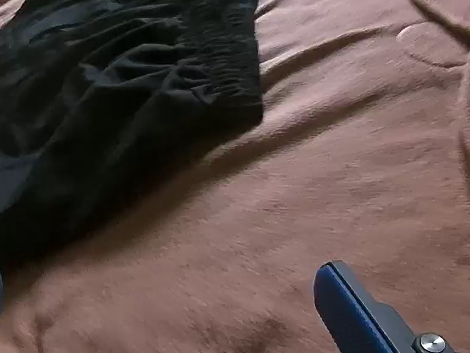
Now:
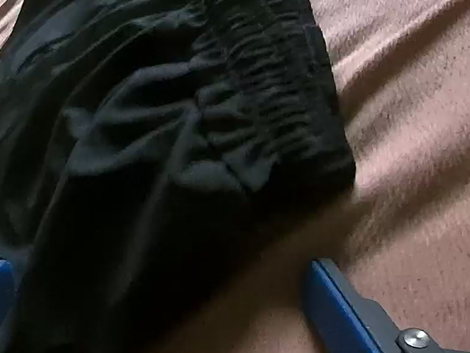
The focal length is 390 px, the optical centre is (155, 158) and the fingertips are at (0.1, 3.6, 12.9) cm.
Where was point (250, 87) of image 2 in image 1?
[210, 61]
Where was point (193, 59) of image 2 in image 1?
[177, 44]
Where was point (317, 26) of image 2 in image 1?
[256, 41]
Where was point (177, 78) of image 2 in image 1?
[167, 51]
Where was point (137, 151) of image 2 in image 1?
[139, 81]
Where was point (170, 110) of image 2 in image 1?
[161, 66]
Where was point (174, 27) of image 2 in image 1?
[167, 26]
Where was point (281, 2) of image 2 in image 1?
[237, 24]
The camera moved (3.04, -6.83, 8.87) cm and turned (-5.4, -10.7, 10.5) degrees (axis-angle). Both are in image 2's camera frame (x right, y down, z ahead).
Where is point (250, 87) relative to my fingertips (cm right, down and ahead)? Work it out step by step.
Same point in image 1: (210, 61)
Lens distortion: small
Without the rotation = (210, 61) rotated by (5.4, 10.7, -10.5) degrees = (266, 0)
Parallax in y = 0 - 87 = -87 px
Pixels from centre = 0 - 158 = -158 px
Depth = (focal length · move down - pixels from centre · move ahead) / parallax = (390 · (-6.83) - (-158) · 8.87) / (-87) = (-2663.7 - (-1401.46)) / (-87) = -1262.24 / (-87) = 14.5 cm
Right of the camera = (x - centre x) · depth / focal length = (250 - 155) · 14.5 / 390 = 3.5 cm
Down from the camera = (y - centre y) · depth / focal length = (87 - 158) · 14.5 / 390 = -2.6 cm
Offset = (right, down, depth) - fingertips = (3.5, -2.6, 14.5) - (0.1, 3.6, 12.9) = (3.4, -6.2, 1.6) cm
Between the fingers? no
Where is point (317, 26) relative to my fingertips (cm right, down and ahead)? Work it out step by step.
Same point in image 1: (256, 41)
Lens distortion: significant, but it mostly cancels in the depth
Without the rotation = (256, 41) rotated by (5.4, 10.7, -10.5) degrees = (314, -35)
Parallax in y = -35 - 26 = -61 px
Pixels from centre = -35 - 158 = -193 px
Depth = (focal length · move down - pixels from centre · move ahead) / parallax = (390 · (-6.83) - (-193) · 8.87) / (-61) = (-2663.7 - (-1711.91)) / (-61) = -951.79 / (-61) = 15.6 cm
Right of the camera ≈ 7.2 cm
Down from the camera ≈ -5.9 cm
Offset = (right, down, depth) - fingertips = (7.2, -5.9, 15.6) - (0.1, 3.6, 12.9) = (7.1, -9.5, 2.7) cm
Between the fingers? no
